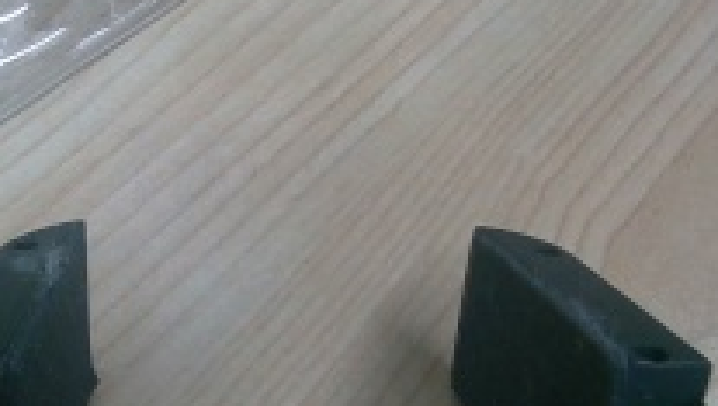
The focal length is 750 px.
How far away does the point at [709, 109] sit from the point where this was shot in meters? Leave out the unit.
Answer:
0.149
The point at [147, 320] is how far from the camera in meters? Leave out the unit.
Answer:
0.107
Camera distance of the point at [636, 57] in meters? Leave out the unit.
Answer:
0.154
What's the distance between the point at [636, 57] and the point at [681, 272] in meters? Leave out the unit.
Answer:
0.045
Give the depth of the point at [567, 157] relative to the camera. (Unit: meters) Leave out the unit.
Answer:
0.138
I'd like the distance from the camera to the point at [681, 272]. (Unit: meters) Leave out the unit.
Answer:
0.128
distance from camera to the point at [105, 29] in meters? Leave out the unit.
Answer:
0.137
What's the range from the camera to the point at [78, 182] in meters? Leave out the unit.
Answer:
0.118
